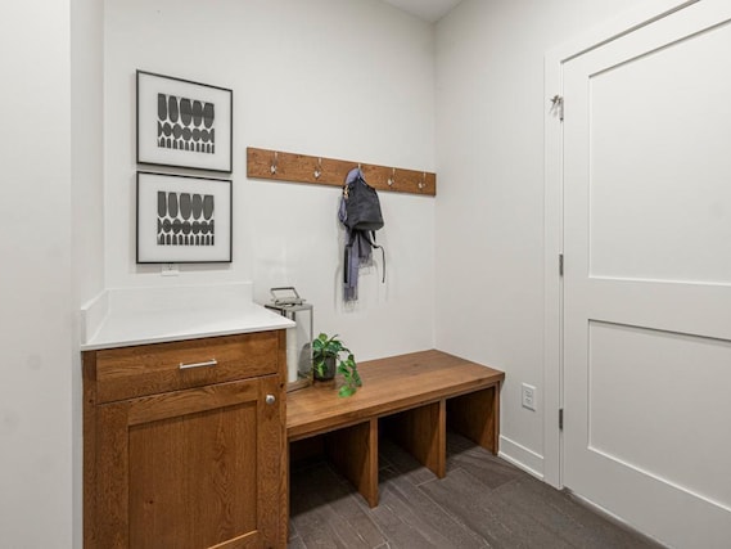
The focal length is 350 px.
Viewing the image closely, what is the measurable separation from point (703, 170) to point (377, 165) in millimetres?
1455

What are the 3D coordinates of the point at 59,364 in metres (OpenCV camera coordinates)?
(-0.85, 0.25, 0.94)

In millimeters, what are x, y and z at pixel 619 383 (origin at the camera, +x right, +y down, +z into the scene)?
(1072, 463, 1556)

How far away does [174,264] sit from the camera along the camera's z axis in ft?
5.21

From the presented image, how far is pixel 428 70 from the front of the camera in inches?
94.7

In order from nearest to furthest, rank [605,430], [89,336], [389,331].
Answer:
[89,336] → [605,430] → [389,331]

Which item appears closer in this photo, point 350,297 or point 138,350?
point 138,350

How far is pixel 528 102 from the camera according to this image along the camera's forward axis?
6.12 feet

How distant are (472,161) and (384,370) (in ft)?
4.45

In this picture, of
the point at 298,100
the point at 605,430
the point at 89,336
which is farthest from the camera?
the point at 298,100

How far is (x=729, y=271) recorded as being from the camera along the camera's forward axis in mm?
1267

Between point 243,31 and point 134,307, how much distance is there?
145 cm

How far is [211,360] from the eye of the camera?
3.81 feet

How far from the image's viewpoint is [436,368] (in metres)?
2.09

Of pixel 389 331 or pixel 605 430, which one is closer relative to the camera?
pixel 605 430

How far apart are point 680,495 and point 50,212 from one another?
2.32 metres

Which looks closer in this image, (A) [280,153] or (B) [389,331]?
(A) [280,153]

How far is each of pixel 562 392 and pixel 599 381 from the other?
182mm

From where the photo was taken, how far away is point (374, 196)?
6.67 ft

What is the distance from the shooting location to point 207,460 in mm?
1176

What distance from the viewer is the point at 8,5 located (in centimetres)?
87

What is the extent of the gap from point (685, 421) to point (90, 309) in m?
2.12

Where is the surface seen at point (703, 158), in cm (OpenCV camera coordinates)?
(119, -41, 132)
